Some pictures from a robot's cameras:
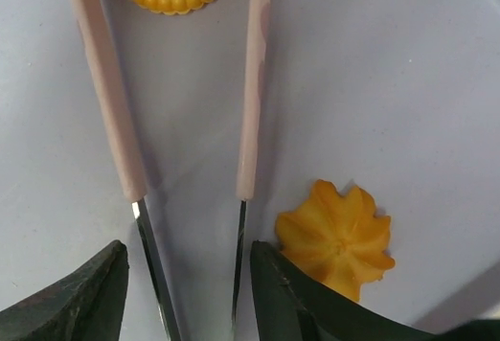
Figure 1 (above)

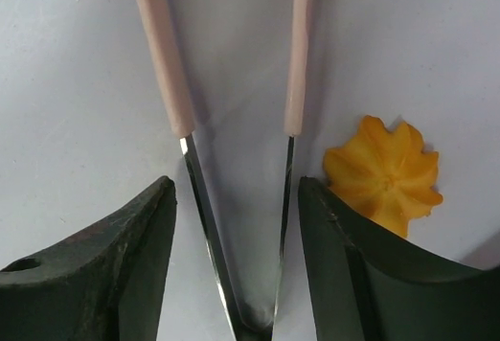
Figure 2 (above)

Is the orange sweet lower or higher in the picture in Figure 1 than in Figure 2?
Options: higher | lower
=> lower
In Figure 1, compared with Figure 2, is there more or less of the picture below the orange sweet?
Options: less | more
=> less
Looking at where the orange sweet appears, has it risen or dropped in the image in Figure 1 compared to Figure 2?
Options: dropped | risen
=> dropped
